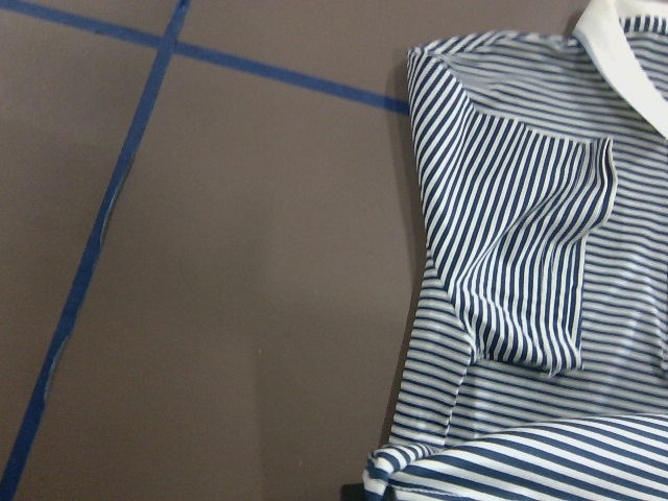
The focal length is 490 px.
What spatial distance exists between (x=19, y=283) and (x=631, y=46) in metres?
0.46

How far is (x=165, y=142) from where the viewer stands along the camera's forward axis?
1.053 ft

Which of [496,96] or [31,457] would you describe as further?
[496,96]

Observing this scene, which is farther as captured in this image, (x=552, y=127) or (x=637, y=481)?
(x=552, y=127)

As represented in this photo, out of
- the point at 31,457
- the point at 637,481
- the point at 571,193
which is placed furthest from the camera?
the point at 571,193

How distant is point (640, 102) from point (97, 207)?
375 mm

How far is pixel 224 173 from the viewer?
0.32m

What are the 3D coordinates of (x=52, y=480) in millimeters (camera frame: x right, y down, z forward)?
(-160, 129, 274)

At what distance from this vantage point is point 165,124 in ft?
1.06

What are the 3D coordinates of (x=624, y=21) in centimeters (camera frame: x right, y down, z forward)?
(21.7, -17.4, 36.1)

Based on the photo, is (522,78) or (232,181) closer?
(232,181)

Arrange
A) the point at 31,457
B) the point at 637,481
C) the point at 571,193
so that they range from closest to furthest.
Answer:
the point at 637,481 < the point at 31,457 < the point at 571,193

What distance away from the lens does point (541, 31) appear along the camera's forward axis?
36.0 cm

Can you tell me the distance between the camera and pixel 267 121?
0.33 metres

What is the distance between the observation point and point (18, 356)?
28.7 cm

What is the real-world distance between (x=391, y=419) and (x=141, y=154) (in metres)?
0.23

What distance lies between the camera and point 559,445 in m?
0.21

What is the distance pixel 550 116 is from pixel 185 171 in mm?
255

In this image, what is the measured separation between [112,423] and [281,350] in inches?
4.17

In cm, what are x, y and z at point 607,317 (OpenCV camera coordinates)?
(17.6, 4.2, 31.3)

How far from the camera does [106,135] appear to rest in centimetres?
31.9

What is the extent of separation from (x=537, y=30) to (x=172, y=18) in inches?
10.41

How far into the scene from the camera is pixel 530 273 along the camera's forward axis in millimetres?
315
